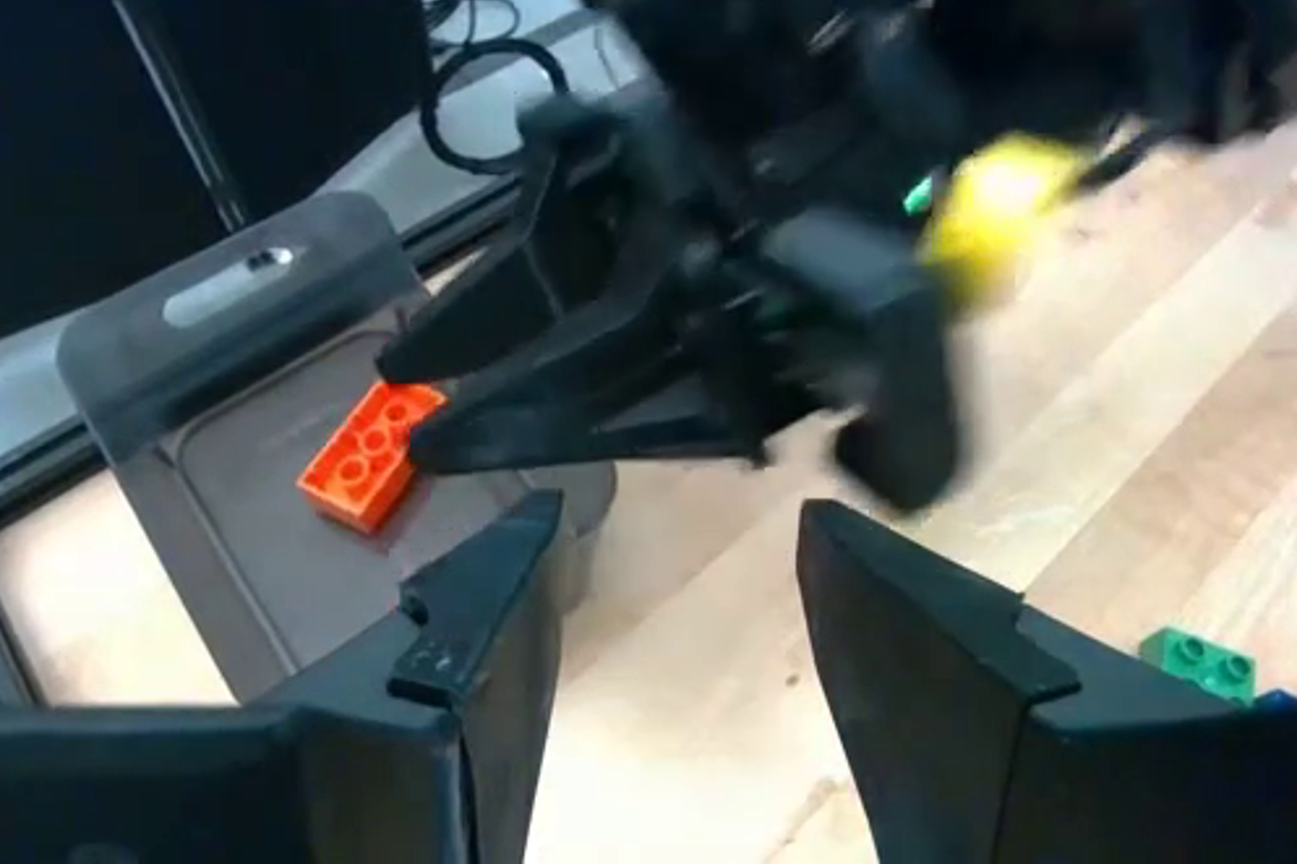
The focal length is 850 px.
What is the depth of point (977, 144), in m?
0.196
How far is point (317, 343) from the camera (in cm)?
41.4
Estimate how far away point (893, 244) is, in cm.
13.7
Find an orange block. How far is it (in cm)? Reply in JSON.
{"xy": [356, 476], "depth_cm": 35.2}
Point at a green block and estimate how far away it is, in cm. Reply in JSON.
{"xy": [1209, 656], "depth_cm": 31.9}
